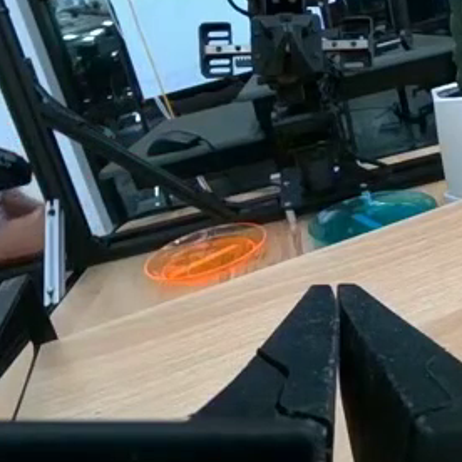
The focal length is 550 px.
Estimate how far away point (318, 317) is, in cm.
8.8
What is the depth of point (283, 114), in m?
0.731
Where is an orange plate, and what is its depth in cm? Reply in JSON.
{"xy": [210, 255], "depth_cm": 71.6}
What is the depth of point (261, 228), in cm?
75.2
